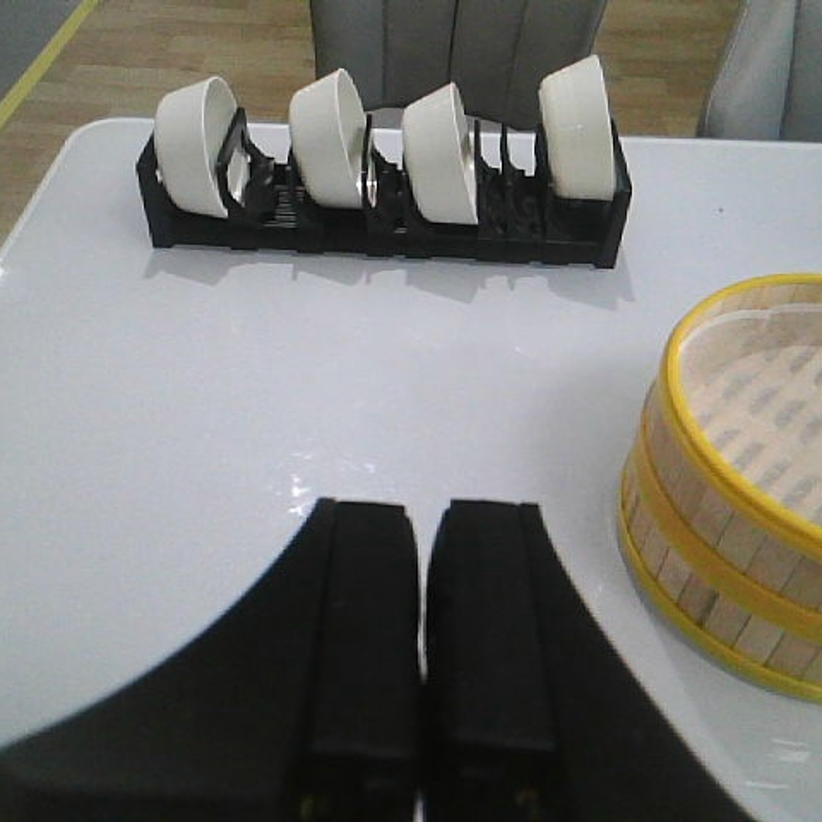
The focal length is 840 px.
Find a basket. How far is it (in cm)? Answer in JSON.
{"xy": [793, 518], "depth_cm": 38.3}
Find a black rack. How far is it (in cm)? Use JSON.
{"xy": [531, 223], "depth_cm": 72.8}
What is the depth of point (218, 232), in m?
0.715
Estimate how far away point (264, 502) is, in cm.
53.8
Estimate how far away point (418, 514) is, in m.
0.536
